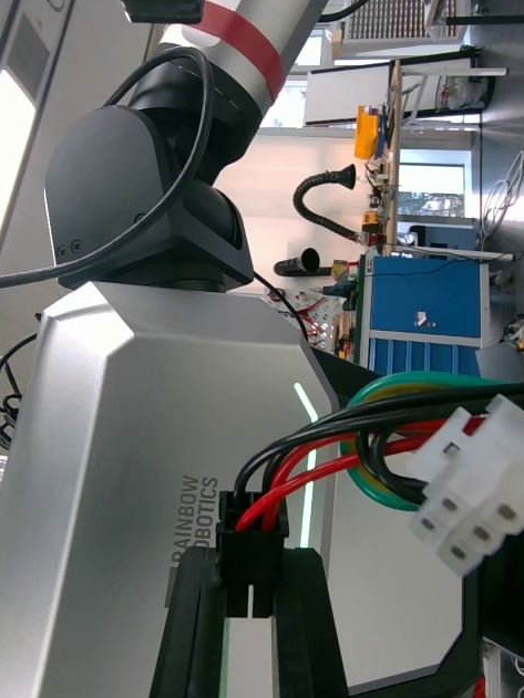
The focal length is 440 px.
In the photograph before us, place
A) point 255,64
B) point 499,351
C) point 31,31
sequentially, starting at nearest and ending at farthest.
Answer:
point 255,64 → point 499,351 → point 31,31

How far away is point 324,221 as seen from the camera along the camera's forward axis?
3054 millimetres

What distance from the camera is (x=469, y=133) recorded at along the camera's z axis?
10.601 feet

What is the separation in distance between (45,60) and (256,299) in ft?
10.29

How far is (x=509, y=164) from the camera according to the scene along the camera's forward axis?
2554 millimetres

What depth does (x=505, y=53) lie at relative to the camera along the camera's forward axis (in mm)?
2696

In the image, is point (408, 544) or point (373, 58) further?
point (373, 58)

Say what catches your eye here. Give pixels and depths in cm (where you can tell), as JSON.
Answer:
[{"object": "small black plug", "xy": [252, 541], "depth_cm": 9.2}, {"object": "white connector", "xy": [473, 497]}]

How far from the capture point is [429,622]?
23.4 cm

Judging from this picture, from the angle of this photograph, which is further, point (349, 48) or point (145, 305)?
point (349, 48)

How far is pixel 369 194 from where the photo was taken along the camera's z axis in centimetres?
315.5

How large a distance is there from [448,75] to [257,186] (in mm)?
1505

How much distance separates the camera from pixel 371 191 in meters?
3.18

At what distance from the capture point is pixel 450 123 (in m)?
3.19

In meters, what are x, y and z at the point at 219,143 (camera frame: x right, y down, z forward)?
(-0.031, -0.149, 0.314)

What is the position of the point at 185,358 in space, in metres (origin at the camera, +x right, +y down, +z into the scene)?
(-0.037, 0.005, 0.210)

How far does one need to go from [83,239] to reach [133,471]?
160mm

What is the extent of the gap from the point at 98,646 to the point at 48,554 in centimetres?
4.3
